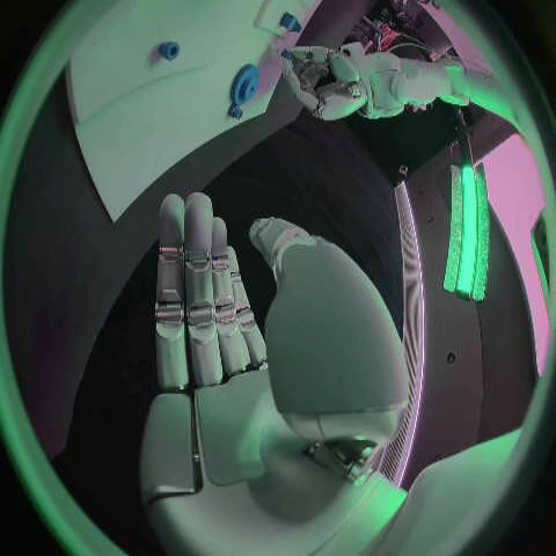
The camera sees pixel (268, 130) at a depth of 0.4m.
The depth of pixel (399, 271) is 1.7m.
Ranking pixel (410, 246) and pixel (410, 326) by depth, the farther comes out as pixel (410, 246).
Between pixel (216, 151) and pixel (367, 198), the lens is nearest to pixel (216, 151).
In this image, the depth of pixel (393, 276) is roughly 1.5m.
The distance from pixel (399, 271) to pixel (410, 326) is 0.6m.
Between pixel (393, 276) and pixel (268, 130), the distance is 1.8m.
